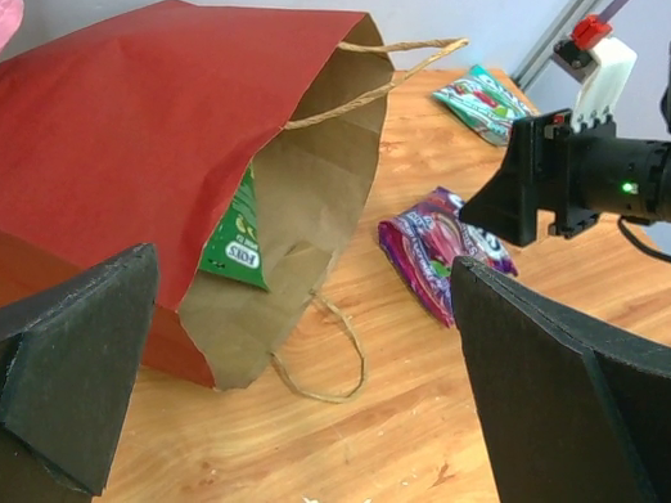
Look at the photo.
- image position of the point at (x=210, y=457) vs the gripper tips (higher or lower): lower
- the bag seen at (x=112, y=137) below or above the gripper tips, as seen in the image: above
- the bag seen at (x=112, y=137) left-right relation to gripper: left
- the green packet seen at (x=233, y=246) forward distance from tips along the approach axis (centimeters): 16.8
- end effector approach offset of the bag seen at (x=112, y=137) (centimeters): 13.0
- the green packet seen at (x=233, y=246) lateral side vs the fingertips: left
